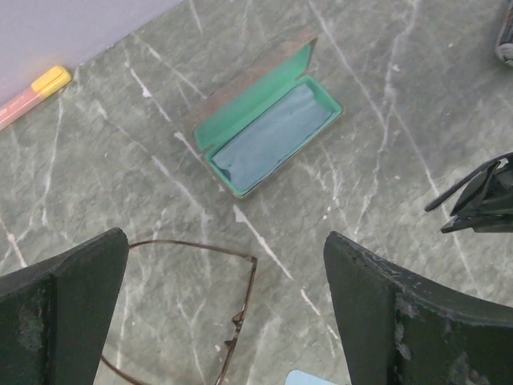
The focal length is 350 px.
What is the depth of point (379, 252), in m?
0.361
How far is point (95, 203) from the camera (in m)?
0.393
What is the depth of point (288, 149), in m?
0.384
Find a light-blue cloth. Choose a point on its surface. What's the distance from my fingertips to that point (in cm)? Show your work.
Where the fingertips would meet: pixel (223, 235), depth ≈ 14.9 cm
Light-blue cloth: pixel (275, 134), depth ≈ 39.2 cm
Forward = object depth − fingertip depth = 39.2 − 14.9 = 24.3 cm
Right of the fingertips ≈ 4.8 cm
Down from the fingertips ≈ -8.6 cm
Total distance = √(forward² + right² + down²) = √(24.3² + 4.8² + (-8.6)²) = 26.2 cm
